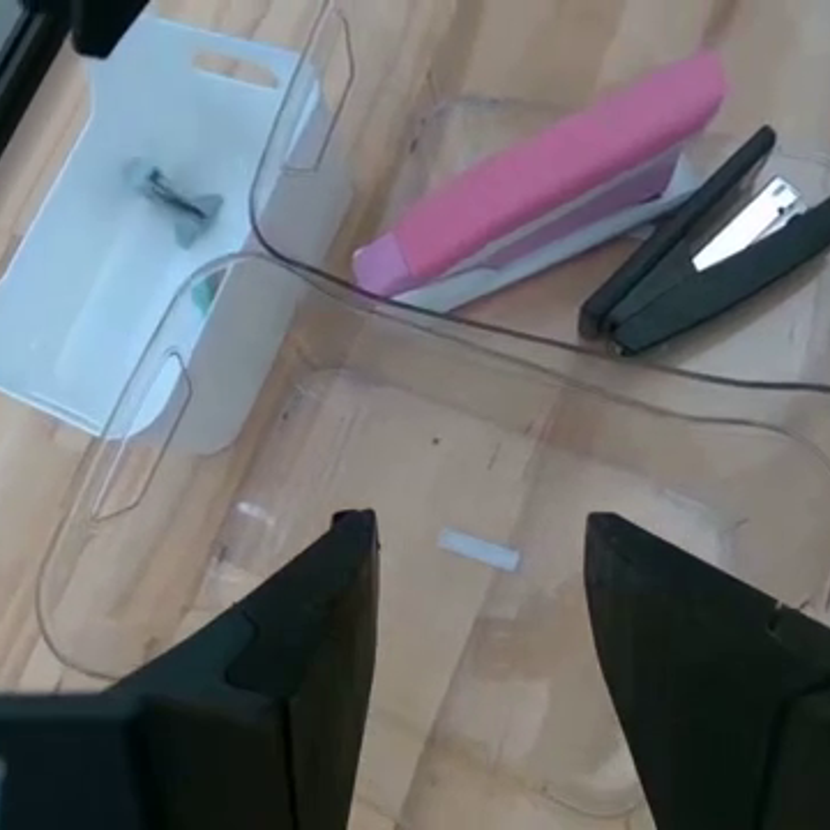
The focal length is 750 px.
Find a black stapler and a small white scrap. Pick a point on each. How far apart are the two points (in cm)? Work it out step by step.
Black stapler: pixel (681, 284), depth ≈ 34.2 cm
Small white scrap: pixel (455, 542), depth ≈ 35.8 cm
Offset across the image ≈ 15.9 cm
Depth offset = 35.8 - 34.2 = 1.6 cm
Total distance = sqrt(offset across the image^2 + depth offset^2) = sqrt(15.9^2 + 1.6^2) = 16.0 cm
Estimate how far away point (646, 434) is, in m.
0.35
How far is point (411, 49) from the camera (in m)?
0.43
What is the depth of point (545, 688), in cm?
33.5
